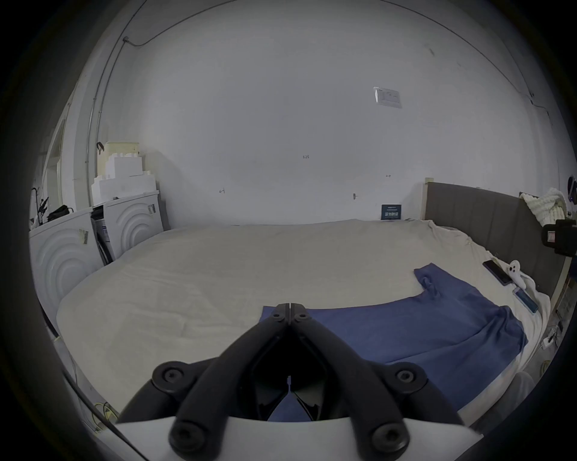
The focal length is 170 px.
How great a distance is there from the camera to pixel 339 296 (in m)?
0.422

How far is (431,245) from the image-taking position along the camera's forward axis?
62.4cm

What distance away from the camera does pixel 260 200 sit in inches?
48.04

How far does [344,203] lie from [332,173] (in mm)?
231

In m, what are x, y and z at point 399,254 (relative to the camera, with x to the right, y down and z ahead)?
(0.451, 0.096, 0.598)

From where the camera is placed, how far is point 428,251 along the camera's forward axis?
0.577 metres

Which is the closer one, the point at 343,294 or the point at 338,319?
the point at 338,319

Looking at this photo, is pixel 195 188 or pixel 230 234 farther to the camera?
pixel 195 188

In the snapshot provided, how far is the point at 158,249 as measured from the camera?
2.479ft

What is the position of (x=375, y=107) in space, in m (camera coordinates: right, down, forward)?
(0.636, -0.907, 0.926)

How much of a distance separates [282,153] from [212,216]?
2.407ft

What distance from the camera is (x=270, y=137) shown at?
1.081 meters

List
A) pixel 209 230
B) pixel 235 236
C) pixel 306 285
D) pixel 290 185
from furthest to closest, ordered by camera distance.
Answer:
pixel 290 185
pixel 209 230
pixel 235 236
pixel 306 285

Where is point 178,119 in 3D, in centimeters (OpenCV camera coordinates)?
(-96.2, -97.3, 106.1)

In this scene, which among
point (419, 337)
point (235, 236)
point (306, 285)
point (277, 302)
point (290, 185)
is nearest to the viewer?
point (419, 337)

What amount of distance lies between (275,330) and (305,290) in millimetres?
401

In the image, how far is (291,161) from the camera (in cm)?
112.1

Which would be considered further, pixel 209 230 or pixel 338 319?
pixel 209 230

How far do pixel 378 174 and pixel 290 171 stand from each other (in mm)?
639

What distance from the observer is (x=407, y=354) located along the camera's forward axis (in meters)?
0.219

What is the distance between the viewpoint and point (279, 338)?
0.075 m

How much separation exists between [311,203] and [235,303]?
925 millimetres

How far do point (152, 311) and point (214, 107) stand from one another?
1.390m
